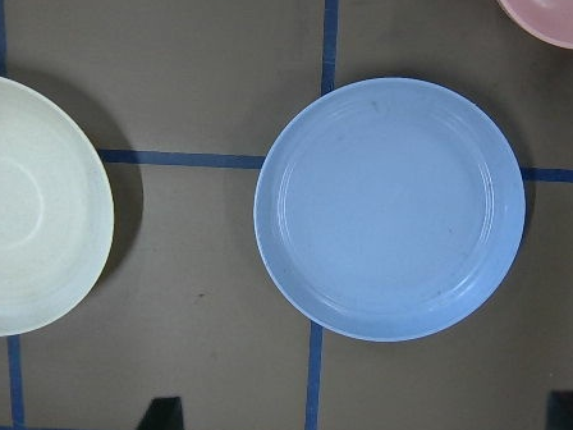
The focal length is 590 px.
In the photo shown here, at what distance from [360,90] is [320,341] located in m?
0.206

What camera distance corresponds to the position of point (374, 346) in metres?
0.487

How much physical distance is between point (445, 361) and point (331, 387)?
0.317 ft

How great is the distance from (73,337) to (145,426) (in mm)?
398

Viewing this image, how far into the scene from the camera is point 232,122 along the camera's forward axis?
45.1 centimetres

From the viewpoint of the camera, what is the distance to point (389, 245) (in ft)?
1.513

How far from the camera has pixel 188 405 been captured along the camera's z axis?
50.9 centimetres

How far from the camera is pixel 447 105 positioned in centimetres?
42.3

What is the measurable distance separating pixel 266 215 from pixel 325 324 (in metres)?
0.096

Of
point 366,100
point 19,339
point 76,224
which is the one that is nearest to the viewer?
point 366,100

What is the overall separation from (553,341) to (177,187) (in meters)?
0.328

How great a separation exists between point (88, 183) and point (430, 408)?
331 millimetres

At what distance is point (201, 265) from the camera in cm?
47.9

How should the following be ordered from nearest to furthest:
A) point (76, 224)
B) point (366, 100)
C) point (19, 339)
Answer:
point (366, 100) → point (76, 224) → point (19, 339)

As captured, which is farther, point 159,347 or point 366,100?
point 159,347

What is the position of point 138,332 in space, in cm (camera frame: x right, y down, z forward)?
(-12.0, 9.5, 49.6)

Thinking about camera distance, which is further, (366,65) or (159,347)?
(159,347)

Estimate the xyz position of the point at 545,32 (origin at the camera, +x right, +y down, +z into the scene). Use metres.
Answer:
(0.170, -0.120, 0.374)

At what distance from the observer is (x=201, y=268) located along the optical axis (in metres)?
0.480

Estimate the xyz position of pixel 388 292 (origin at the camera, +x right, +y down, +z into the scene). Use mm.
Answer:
(81, 61, 469)

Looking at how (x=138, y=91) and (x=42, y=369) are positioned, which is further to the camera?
(x=42, y=369)

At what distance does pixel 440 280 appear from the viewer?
464 millimetres

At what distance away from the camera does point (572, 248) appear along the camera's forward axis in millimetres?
457
